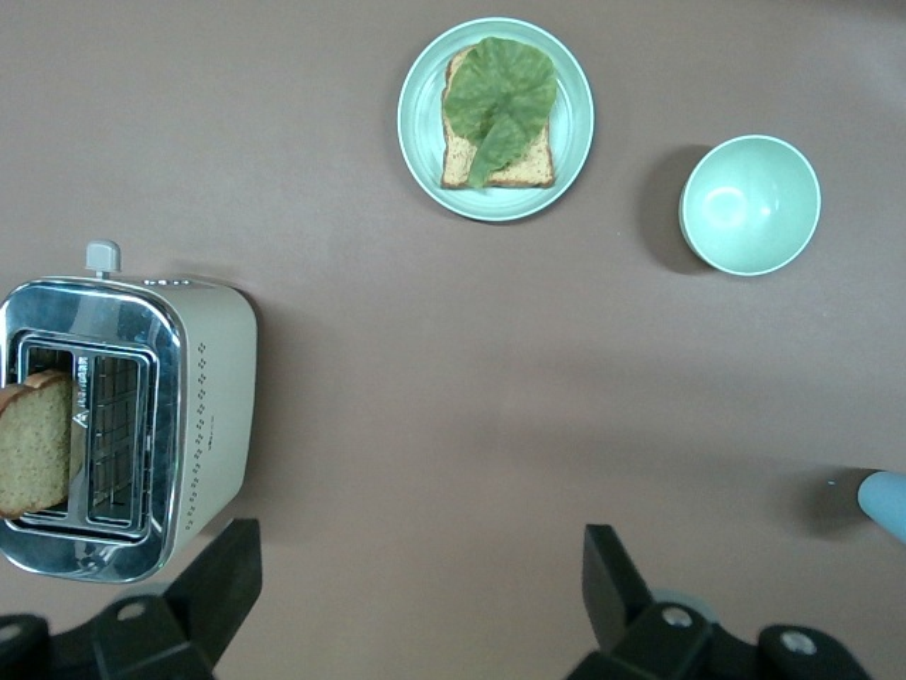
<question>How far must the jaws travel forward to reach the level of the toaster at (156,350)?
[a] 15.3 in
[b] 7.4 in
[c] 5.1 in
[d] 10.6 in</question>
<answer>d</answer>
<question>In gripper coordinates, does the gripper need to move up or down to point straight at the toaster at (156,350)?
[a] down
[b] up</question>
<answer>b</answer>
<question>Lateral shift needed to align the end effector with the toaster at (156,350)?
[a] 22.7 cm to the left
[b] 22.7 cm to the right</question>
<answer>a</answer>
